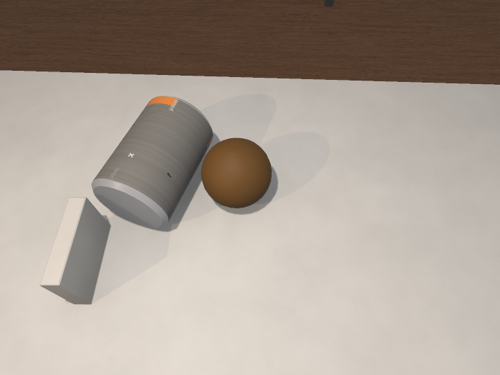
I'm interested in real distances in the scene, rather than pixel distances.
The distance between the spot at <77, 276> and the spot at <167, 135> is 5.4 inches.
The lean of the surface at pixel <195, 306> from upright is 90°.
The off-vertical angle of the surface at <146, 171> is 63°.
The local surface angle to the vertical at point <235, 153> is 85°.
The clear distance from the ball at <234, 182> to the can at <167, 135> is 0.3 inches.
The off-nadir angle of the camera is 32°.
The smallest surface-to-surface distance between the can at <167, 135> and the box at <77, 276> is 0.4 inches.
